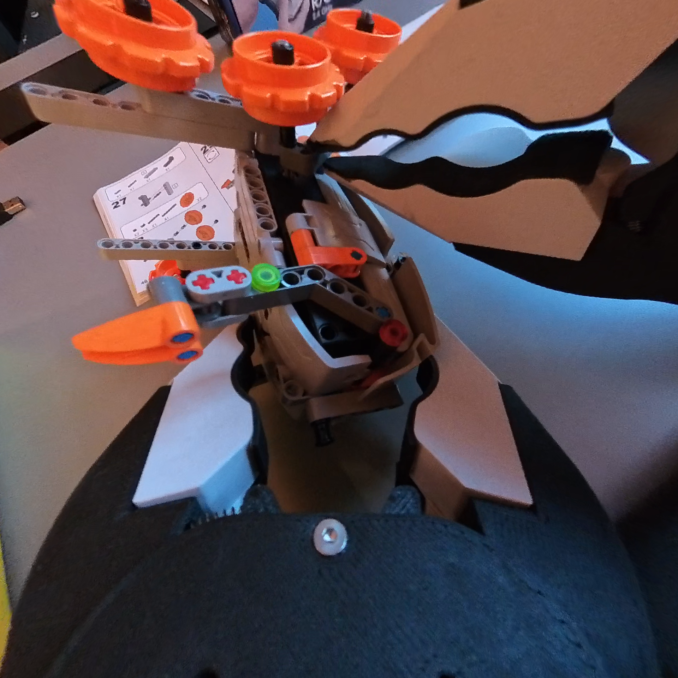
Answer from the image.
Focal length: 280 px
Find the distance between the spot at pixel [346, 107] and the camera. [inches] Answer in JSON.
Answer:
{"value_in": 3.7}
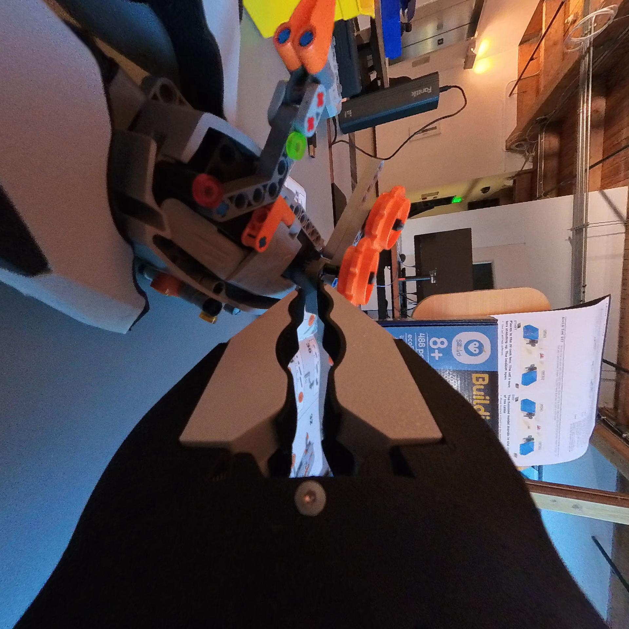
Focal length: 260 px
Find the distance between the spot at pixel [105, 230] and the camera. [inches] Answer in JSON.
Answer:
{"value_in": 2.4}
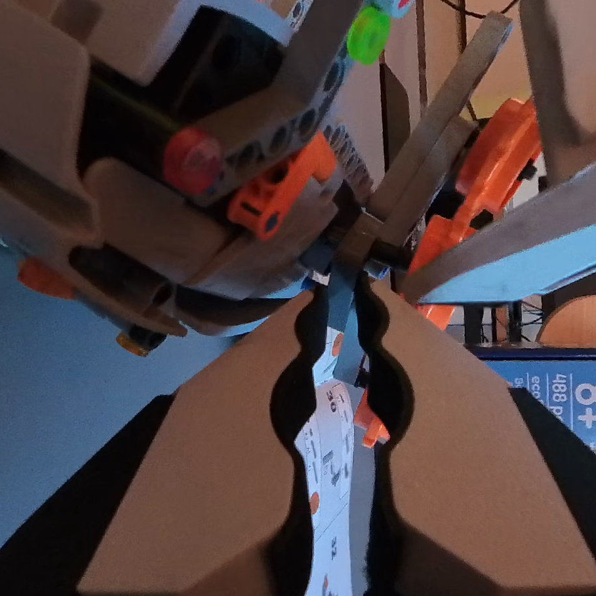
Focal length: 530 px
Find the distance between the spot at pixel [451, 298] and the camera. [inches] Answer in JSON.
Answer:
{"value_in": 4.7}
